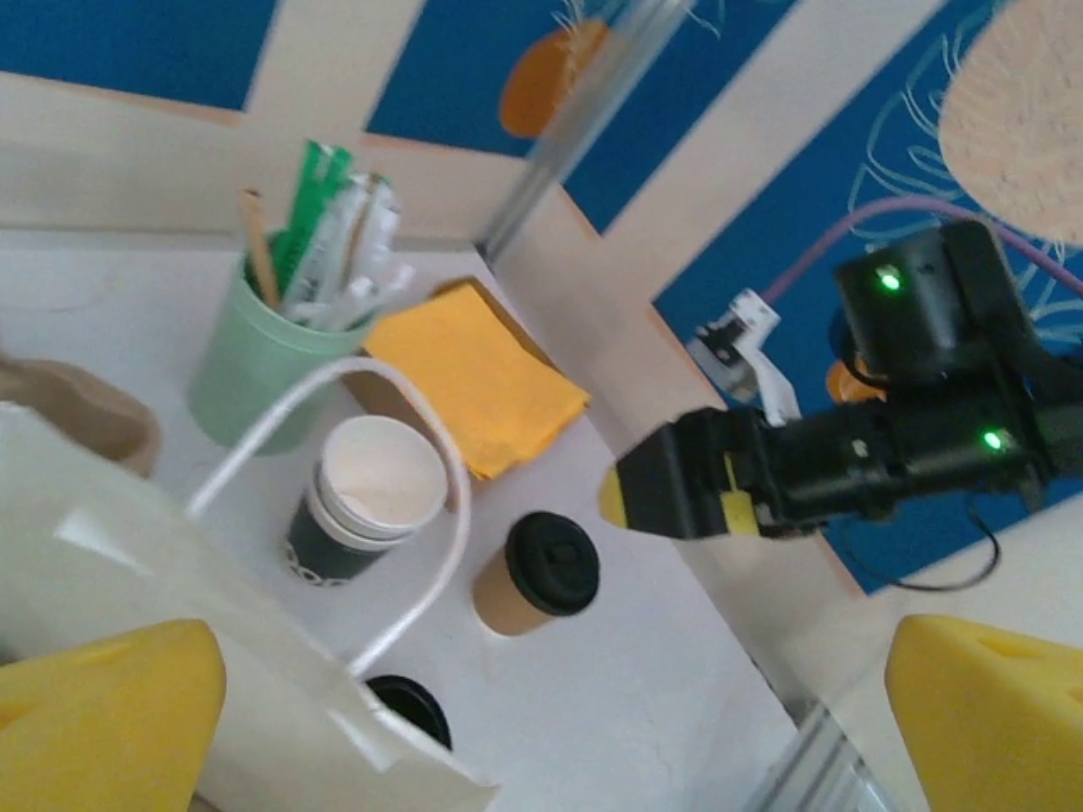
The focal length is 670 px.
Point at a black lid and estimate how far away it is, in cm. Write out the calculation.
Pixel: (550, 554)
Edges: (515, 524), (591, 600)
Size in the image = √((591 - 515)² + (600 - 524)²) = 107 px
Actual size ≈ 8.3 cm
Depth = focal length × actual size / size in the image = 670 × 8.3 / 107 = 52.0 cm
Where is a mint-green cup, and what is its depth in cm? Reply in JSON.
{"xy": [258, 354], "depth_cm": 46.5}
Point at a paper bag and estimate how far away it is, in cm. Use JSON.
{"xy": [104, 559], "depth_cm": 25.0}
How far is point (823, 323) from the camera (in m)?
0.703
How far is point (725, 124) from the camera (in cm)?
73.8
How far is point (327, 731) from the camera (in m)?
0.269
